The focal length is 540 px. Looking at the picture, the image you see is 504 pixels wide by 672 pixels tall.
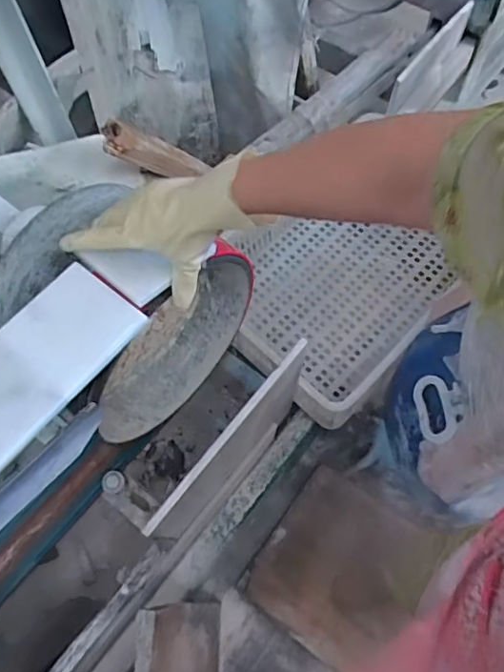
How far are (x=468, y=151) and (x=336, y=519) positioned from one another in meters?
1.01

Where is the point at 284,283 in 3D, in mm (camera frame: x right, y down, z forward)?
(71, -116, 1185)

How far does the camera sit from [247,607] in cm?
109.3

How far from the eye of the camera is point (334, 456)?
1.21 m

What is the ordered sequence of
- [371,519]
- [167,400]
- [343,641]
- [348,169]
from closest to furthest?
[348,169] → [167,400] → [343,641] → [371,519]

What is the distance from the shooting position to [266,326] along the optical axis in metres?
1.13

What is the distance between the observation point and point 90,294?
1.677 feet

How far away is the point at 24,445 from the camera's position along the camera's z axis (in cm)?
46.4

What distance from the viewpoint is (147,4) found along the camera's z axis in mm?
1158

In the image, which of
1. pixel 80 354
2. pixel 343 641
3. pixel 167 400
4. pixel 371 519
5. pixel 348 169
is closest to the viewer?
pixel 348 169

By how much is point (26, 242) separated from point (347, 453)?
0.86m

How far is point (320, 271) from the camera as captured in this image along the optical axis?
3.887 feet

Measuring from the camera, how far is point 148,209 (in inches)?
19.22

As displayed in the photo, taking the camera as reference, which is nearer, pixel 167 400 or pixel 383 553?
pixel 167 400

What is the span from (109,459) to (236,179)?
0.46 metres

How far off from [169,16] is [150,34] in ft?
0.19

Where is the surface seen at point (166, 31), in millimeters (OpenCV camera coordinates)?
(-193, -683, 1200)

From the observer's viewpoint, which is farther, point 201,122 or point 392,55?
point 201,122

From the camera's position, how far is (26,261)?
56.7cm

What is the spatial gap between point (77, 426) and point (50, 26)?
107.9cm

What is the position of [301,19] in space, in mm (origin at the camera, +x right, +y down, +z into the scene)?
(103, -657, 1103)

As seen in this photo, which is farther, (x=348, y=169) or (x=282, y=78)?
(x=282, y=78)

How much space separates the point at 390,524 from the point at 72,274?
88.8 centimetres
